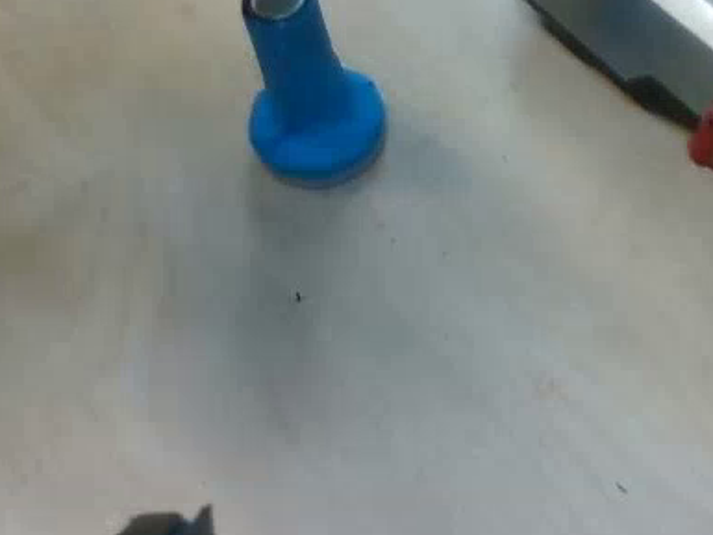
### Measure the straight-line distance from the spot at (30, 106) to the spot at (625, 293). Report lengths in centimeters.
24.8 centimeters

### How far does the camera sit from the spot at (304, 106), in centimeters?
40.3 centimeters

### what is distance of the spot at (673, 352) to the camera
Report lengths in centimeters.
36.1 centimeters

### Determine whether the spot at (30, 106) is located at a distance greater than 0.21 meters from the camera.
Yes

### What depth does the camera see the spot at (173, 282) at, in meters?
0.410 meters

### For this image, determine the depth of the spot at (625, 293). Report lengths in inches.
14.8 inches

